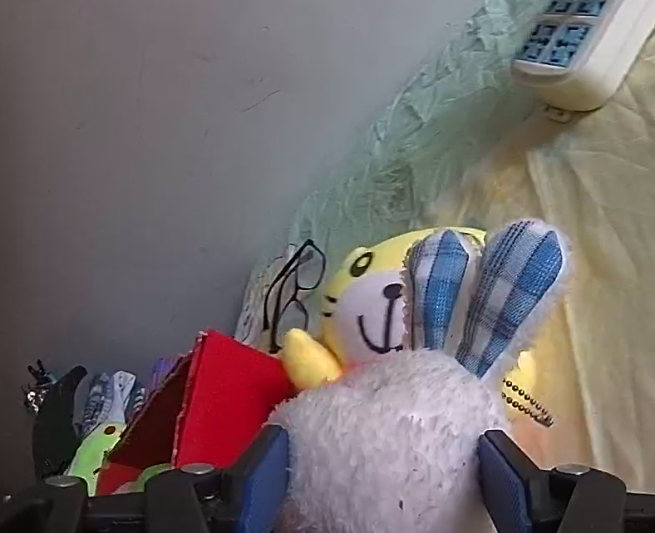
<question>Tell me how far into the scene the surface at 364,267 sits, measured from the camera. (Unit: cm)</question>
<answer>Approx. 35.3 cm.</answer>
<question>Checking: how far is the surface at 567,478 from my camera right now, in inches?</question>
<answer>Approx. 3.6 in.</answer>
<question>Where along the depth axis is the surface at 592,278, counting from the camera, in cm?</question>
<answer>Approx. 30.8 cm.</answer>
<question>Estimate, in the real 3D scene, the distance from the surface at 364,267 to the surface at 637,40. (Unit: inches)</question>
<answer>Approx. 8.9 in.</answer>
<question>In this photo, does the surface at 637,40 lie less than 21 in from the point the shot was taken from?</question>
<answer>Yes.</answer>
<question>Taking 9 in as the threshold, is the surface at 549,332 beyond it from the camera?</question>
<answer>Yes.</answer>
